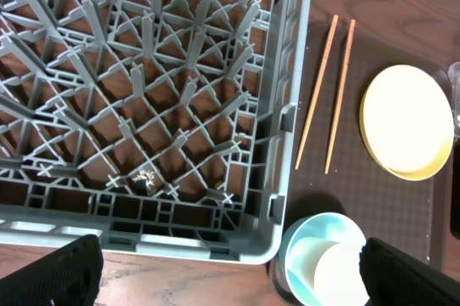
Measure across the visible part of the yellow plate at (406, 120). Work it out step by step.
Actual span ≈ 18.2 cm
Edges: (406, 65), (406, 178)
Apparent span = 178 − 65 = 113 px
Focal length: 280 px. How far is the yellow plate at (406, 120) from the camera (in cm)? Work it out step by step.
Depth = focal length × actual span ÷ apparent span = 280 × 18.2 ÷ 113 = 45.1 cm
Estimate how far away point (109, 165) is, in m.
0.312
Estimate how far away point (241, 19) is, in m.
0.343
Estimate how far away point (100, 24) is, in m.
0.285
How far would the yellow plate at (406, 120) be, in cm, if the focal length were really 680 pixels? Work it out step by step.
Depth = focal length × actual span ÷ apparent span = 680 × 18.2 ÷ 113 = 109.5 cm
